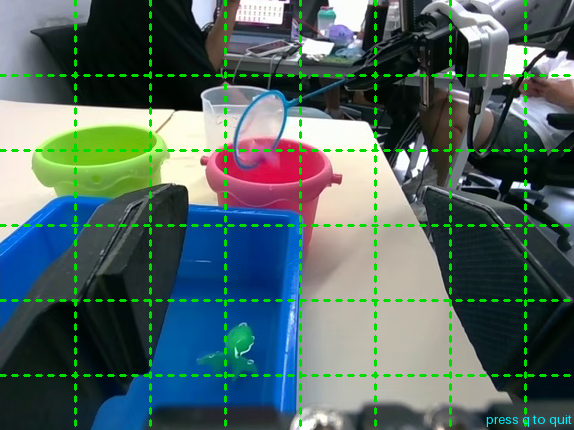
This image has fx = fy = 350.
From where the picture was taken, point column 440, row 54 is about 30.2 centimeters away.
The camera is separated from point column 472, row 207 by 7.5 centimeters.
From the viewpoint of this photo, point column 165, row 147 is 33.5 centimeters away.
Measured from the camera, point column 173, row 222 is 8.6 centimeters away.
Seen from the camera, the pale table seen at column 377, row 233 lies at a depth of 37.3 centimeters.
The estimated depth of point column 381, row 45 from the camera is 32.3 centimeters.
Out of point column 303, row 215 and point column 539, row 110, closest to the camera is point column 303, row 215.
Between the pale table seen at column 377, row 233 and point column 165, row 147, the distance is 23.1 centimeters.
